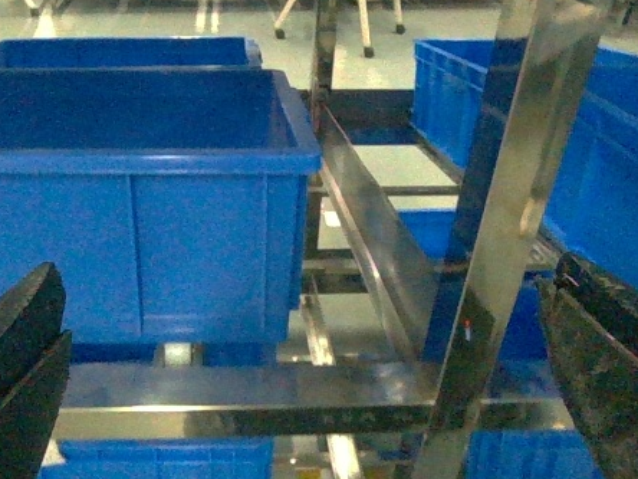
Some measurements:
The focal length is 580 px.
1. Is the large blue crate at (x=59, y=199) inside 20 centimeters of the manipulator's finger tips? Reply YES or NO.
NO
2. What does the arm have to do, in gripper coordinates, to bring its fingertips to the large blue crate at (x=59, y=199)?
left by 14.9 centimeters, then down by 17.1 centimeters, then forward by 27.0 centimeters
